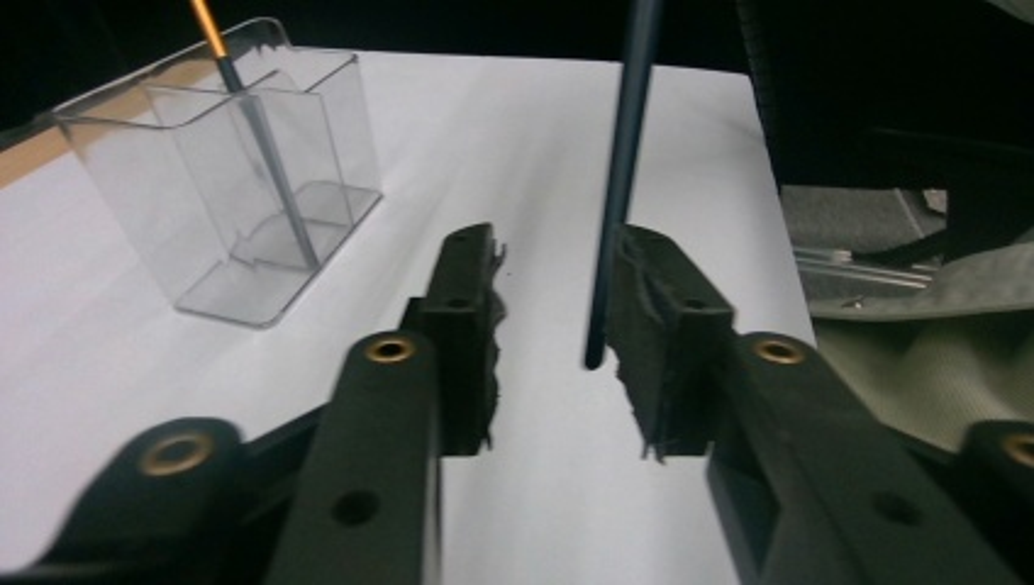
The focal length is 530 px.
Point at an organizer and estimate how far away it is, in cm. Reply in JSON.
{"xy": [235, 174], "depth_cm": 21.1}
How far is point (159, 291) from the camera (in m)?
0.272
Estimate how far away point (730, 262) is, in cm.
28.2
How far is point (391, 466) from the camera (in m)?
0.057
